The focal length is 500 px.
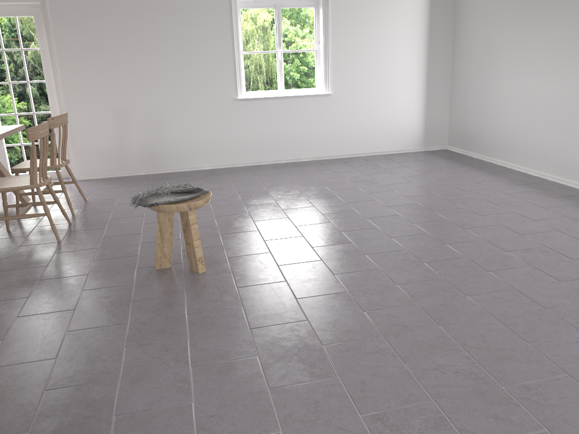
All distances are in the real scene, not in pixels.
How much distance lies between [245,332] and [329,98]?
459cm

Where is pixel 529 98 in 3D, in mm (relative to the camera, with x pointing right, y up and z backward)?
(2568, 1273, -5364)

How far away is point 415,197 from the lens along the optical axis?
4746mm

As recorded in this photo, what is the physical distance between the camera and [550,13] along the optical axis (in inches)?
195

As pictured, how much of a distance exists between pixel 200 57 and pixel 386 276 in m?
4.07

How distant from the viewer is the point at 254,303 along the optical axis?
9.17 feet

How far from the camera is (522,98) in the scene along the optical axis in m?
5.48

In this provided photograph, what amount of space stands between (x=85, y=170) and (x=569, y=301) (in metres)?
5.32

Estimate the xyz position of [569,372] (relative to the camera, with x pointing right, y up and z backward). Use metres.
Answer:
(1.17, -0.65, -2.09)

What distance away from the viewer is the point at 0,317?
2.75 m

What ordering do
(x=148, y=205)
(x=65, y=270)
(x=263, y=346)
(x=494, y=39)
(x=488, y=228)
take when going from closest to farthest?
1. (x=263, y=346)
2. (x=148, y=205)
3. (x=65, y=270)
4. (x=488, y=228)
5. (x=494, y=39)

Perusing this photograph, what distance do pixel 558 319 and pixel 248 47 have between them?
4.99 metres

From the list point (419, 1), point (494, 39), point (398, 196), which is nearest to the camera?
point (398, 196)

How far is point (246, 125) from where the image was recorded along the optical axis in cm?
636

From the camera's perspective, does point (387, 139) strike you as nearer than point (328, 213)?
No

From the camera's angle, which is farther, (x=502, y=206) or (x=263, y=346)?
(x=502, y=206)

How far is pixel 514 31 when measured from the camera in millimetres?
5489

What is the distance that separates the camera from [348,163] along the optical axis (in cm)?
643

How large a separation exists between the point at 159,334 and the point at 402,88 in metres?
5.24

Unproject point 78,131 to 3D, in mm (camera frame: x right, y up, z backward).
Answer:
(-2499, 1007, -5933)

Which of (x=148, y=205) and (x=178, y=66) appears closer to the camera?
(x=148, y=205)

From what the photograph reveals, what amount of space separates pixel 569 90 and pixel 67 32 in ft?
17.4

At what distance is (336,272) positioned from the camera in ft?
10.4
